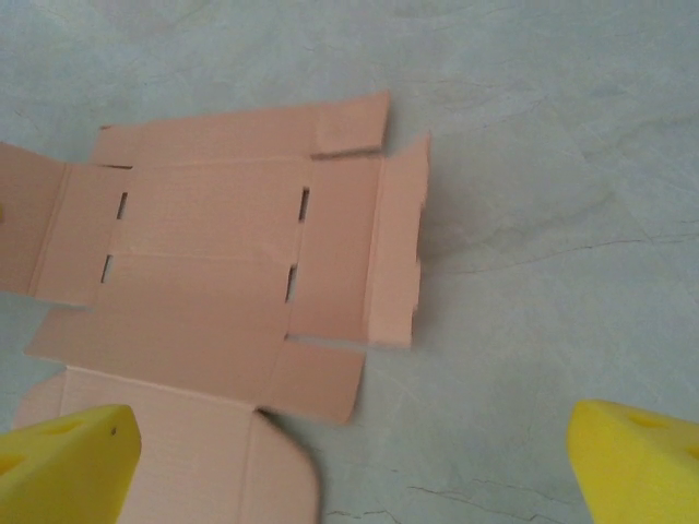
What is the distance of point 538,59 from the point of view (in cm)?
21.9

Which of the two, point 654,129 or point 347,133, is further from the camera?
point 347,133

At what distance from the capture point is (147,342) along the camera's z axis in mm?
262

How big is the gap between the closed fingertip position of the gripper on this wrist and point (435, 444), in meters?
0.112

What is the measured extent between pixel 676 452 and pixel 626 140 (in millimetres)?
171

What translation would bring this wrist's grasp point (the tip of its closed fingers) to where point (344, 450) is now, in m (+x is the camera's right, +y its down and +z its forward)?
(-0.001, 0.053, 0.109)

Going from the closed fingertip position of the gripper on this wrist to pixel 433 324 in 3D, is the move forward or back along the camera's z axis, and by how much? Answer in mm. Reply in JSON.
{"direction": "forward", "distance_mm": 110}

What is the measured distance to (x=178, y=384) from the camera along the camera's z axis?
0.245 metres

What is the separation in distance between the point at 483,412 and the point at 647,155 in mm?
134

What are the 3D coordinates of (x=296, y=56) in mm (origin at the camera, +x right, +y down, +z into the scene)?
(-31, -136, 281)

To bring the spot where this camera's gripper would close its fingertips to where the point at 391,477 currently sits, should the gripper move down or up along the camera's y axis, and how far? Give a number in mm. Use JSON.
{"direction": "down", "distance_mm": 61}

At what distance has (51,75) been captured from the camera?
0.383 metres

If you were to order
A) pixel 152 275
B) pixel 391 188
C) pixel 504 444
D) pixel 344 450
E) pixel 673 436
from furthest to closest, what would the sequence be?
pixel 152 275 > pixel 391 188 > pixel 344 450 > pixel 504 444 > pixel 673 436

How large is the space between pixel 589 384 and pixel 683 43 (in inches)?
6.38

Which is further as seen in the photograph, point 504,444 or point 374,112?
point 374,112

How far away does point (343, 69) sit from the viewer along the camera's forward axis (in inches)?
10.36

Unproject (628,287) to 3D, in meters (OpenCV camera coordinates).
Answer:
(0.118, 0.010, 0.177)

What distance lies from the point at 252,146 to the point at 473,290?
0.164 meters

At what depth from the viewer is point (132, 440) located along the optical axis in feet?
0.304

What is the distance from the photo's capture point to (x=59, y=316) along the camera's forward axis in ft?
0.971

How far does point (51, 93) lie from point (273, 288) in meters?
0.306

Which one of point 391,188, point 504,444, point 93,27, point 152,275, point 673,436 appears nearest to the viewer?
point 673,436

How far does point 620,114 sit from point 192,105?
0.863ft

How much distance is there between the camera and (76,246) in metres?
0.309

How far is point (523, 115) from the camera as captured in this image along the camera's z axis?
214mm

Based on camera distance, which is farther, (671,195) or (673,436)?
(671,195)

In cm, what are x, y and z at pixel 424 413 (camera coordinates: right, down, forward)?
(3.6, 6.8, 19.3)
